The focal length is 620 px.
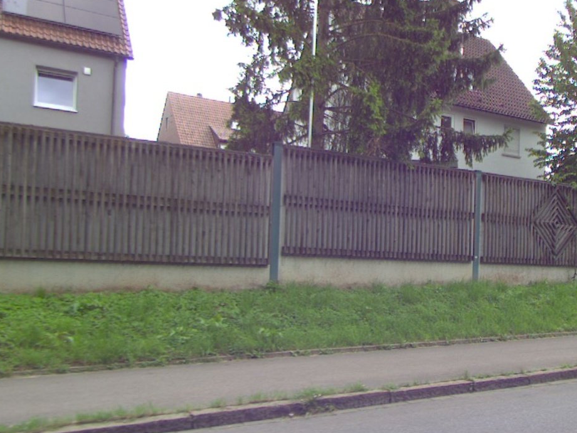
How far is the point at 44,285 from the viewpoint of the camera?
10.5m

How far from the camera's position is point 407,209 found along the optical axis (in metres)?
13.2

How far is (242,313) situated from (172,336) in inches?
50.3

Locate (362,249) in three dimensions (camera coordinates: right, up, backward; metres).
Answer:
(1.54, -0.65, -12.72)

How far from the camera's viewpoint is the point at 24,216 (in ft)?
33.9

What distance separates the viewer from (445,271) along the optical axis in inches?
539

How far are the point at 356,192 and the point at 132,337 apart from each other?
5.68 meters

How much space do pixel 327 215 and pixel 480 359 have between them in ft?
15.9

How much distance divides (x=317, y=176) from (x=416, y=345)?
4081 mm

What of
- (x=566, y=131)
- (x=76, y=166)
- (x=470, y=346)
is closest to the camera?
(x=470, y=346)

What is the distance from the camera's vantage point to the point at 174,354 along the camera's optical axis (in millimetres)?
8640

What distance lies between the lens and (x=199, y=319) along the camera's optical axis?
31.6 feet

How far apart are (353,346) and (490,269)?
235 inches

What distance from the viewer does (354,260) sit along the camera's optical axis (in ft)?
41.9

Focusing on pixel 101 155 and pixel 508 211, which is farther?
pixel 508 211

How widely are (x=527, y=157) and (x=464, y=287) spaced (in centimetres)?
1940

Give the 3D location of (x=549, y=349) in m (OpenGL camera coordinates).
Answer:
(4.18, -2.05, -9.41)

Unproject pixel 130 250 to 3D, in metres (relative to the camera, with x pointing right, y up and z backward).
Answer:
(-2.66, -0.56, -10.97)

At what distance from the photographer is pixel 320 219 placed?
12.4 m

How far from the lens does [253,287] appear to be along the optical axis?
461 inches

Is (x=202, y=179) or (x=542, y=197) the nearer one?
(x=202, y=179)

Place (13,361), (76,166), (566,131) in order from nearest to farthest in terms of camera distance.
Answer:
(13,361), (76,166), (566,131)
